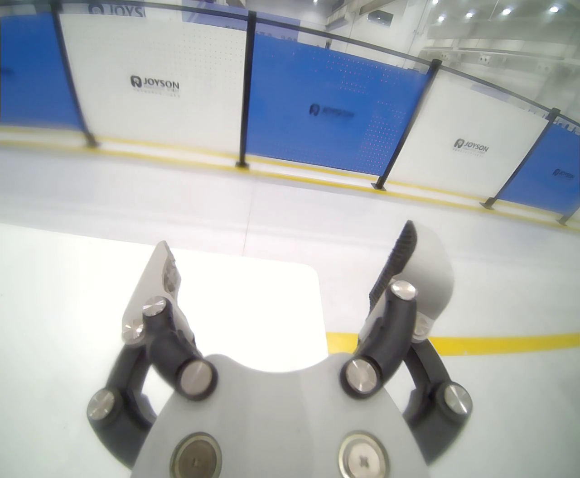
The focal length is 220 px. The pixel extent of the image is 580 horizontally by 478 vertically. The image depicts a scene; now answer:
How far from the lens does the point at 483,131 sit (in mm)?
1956

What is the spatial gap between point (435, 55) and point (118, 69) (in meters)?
2.54

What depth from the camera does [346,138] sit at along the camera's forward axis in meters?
2.00

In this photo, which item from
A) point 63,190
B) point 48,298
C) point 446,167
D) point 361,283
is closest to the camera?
point 48,298

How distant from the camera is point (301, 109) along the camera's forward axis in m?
1.84

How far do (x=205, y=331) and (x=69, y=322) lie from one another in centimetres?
21.3

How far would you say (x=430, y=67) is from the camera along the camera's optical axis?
5.433 feet

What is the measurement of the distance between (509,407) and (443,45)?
242.5 cm

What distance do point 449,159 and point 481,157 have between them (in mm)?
337

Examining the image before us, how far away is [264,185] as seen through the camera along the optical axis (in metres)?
1.89

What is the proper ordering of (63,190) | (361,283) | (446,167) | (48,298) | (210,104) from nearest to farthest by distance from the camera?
(48,298), (361,283), (63,190), (210,104), (446,167)

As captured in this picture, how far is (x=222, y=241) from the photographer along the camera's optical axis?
136.6 centimetres

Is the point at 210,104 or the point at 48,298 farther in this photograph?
the point at 210,104

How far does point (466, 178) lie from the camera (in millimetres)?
2291

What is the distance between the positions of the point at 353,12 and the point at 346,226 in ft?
5.10

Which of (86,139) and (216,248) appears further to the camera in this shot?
(86,139)

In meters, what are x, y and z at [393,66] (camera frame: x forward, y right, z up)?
(1.644, 0.836, 1.291)

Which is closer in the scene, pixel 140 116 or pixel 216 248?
pixel 216 248

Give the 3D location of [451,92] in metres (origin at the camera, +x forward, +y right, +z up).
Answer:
(1.755, 1.393, 1.181)

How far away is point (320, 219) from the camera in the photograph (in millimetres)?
1676

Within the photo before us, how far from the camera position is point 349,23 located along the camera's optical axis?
1.51 m

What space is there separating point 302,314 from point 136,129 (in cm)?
236.6

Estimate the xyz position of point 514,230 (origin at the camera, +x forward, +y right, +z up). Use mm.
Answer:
(2066, 2285, 7)
